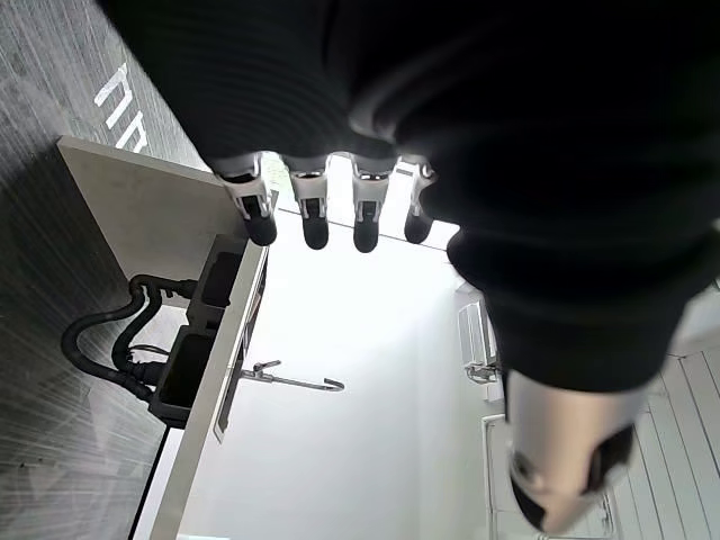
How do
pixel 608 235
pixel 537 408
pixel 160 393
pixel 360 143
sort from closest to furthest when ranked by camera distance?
1. pixel 608 235
2. pixel 537 408
3. pixel 360 143
4. pixel 160 393

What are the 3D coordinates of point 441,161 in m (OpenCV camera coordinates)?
(0.014, -0.025, 0.067)

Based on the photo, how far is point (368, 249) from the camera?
17.2 cm

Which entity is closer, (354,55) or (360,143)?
(354,55)

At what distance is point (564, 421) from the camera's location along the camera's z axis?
0.070 m

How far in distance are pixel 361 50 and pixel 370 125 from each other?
18 mm

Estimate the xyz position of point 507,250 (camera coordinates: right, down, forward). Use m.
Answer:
(0.025, -0.007, 0.063)

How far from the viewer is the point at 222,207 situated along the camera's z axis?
1.150m

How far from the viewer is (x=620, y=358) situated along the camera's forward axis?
2.38 inches

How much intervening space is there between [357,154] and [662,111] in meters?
0.071

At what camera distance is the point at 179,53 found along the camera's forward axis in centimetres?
7.0

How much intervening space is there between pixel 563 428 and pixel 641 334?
0.081 feet

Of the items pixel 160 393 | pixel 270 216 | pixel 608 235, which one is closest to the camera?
pixel 608 235

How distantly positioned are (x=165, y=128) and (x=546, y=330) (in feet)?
7.155

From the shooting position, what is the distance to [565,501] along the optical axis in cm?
7.9

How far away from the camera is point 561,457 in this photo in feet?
0.244

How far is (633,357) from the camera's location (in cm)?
6.0

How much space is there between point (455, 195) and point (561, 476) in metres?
0.065

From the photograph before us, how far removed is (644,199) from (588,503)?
0.229 ft

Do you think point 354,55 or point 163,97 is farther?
point 163,97

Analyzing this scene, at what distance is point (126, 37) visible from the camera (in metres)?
0.068

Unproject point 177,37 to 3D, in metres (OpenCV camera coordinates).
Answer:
(-0.036, -0.048, 0.067)

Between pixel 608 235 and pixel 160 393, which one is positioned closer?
pixel 608 235
